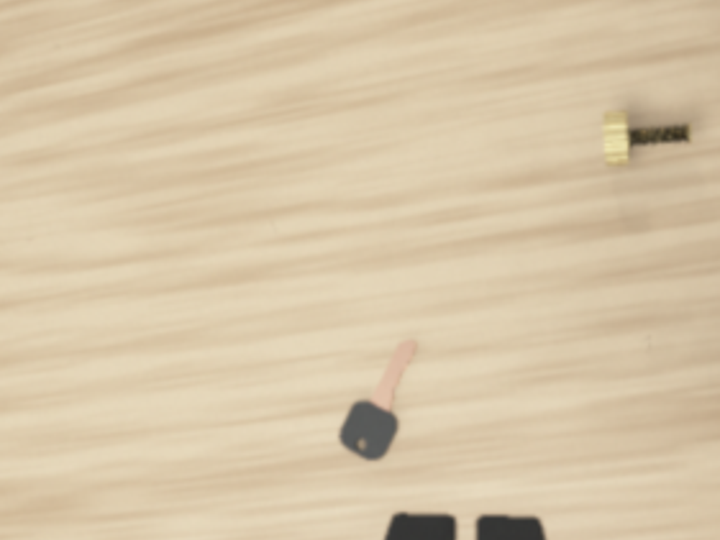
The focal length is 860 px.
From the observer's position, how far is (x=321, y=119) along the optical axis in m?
0.352

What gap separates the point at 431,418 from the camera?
0.316 m

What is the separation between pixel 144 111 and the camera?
0.380 meters

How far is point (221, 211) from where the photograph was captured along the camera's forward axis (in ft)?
1.182

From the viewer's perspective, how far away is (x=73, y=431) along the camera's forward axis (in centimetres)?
36.7

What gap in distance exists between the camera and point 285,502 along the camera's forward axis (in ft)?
1.085

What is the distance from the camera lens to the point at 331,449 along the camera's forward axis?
1.075 feet

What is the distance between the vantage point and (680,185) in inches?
11.75
